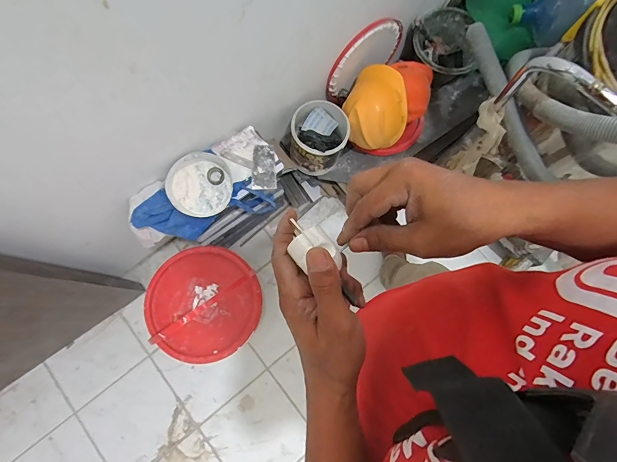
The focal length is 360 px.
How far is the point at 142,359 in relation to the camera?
1.296 m

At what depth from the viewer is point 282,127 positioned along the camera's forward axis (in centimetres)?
121.1

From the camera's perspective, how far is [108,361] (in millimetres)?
1291

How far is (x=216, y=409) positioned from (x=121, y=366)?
1.253 feet

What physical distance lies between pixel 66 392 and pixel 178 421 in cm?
41.7

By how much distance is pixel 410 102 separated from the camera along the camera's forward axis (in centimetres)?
114.3

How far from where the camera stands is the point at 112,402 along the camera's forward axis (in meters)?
1.261

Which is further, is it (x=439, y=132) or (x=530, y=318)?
(x=439, y=132)

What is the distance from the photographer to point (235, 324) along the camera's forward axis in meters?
0.966

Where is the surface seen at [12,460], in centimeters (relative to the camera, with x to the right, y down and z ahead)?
(-101.9, 79.2, 122.5)

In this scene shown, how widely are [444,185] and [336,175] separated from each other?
1.049 m

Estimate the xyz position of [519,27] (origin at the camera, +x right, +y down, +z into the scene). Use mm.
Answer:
(699, -676, 1181)

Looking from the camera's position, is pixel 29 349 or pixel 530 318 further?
pixel 29 349

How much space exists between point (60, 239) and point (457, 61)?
1396mm

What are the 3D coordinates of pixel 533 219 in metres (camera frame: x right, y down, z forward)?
(0.168, -0.009, 0.266)

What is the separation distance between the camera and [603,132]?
0.698m

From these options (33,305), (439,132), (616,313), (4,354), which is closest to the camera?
(616,313)

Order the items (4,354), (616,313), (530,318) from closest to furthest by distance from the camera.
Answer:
(616,313) < (530,318) < (4,354)

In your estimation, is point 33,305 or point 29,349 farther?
point 29,349

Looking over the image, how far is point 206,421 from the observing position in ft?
4.114

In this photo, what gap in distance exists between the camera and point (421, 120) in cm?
130.9

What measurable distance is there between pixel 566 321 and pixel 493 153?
87.4 cm

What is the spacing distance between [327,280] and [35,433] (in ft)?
5.019
